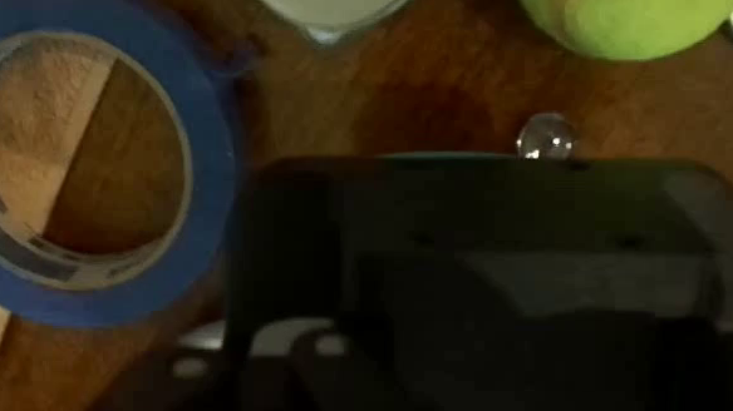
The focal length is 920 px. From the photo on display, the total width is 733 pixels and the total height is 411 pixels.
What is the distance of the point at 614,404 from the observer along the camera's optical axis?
5.64 inches

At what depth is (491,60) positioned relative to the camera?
0.287 m

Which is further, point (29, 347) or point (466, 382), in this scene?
point (29, 347)

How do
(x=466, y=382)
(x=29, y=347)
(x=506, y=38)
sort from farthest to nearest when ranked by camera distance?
1. (x=29, y=347)
2. (x=506, y=38)
3. (x=466, y=382)

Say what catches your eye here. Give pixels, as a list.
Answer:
- small clear bead (547, 138)

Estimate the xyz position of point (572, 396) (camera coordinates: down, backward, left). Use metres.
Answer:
(0.029, -0.143, -0.031)

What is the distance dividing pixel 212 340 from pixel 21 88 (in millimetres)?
103

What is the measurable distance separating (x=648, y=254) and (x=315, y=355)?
55 millimetres

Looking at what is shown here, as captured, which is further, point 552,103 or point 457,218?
point 552,103

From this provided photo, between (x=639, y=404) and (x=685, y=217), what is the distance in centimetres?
3.2

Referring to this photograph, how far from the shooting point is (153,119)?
11.78 inches

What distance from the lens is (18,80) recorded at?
295mm

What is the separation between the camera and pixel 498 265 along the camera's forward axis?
0.462 feet

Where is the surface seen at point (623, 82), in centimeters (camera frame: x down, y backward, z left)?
(-3.8, -28.4, -7.8)

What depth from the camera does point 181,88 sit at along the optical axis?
0.270 meters

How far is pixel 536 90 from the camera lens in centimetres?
28.8

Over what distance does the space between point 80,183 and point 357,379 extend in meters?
0.217

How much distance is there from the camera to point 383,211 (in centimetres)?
15.1
